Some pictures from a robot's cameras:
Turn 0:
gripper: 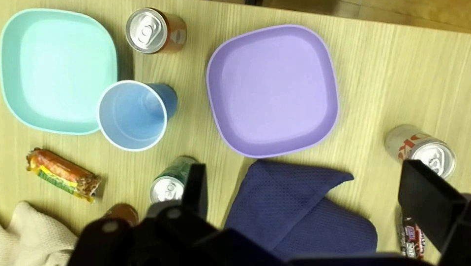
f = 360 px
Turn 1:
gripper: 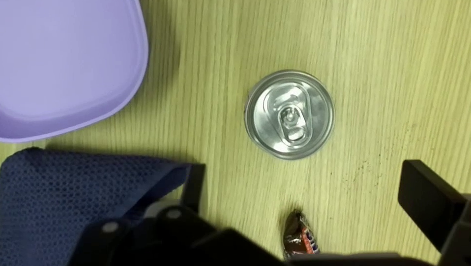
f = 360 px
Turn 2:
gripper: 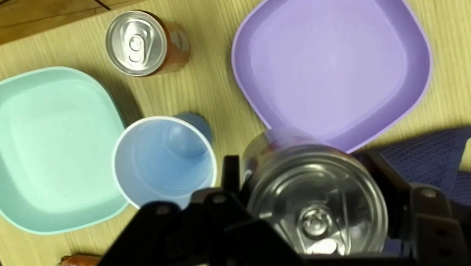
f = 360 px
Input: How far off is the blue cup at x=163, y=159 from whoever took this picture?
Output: 376 millimetres
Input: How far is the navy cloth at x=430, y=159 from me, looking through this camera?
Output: 385 millimetres
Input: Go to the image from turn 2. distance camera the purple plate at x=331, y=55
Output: 397 millimetres
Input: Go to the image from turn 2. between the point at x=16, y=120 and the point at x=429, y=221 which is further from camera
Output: the point at x=16, y=120
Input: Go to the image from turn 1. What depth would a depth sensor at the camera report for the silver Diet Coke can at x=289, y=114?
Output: 221 millimetres
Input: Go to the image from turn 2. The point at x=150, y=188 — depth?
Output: 336 millimetres
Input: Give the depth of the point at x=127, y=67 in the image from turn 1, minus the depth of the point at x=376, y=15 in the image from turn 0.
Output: -895 millimetres
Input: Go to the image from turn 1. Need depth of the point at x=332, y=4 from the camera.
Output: 304 millimetres
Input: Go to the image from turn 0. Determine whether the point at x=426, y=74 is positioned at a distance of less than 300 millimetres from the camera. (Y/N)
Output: N
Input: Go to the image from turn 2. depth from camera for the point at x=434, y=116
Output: 402 millimetres
